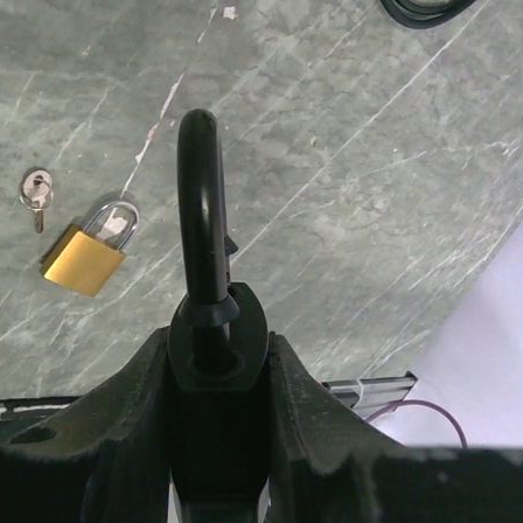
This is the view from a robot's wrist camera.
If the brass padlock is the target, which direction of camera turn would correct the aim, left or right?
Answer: Left.
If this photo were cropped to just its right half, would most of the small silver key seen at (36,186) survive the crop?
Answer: No.
